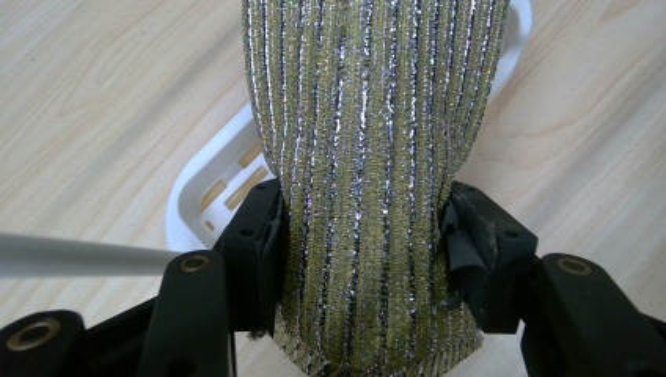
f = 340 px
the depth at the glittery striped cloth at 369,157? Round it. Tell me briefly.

Close to 0.08 m.

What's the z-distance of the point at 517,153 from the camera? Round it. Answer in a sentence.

I'd estimate 0.14 m.

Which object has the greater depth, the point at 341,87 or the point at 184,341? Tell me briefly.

the point at 341,87

